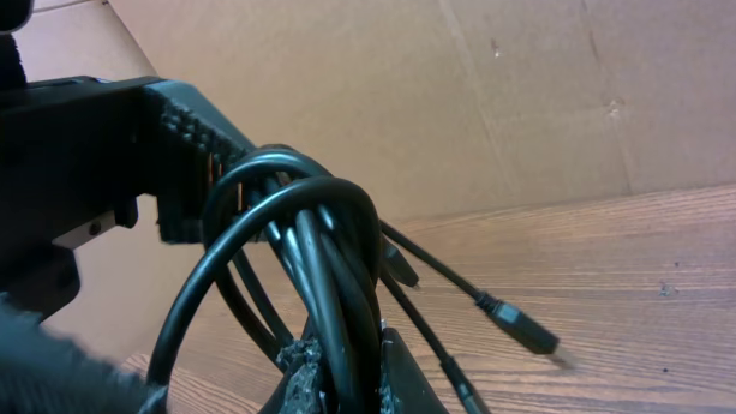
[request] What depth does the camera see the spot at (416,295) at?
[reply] Roughly 20.5 inches from the viewpoint.
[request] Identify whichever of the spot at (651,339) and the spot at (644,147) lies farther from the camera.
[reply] The spot at (644,147), it's more distant.
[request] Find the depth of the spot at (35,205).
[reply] About 4.6 inches.
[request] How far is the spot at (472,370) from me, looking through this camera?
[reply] It's roughly 15.2 inches from the lens.
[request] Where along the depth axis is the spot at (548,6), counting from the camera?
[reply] The spot at (548,6) sits about 16.1 inches away.
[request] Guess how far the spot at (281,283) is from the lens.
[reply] Approximately 29.3 inches.
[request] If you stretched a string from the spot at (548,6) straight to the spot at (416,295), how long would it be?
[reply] Roughly 14.7 inches.
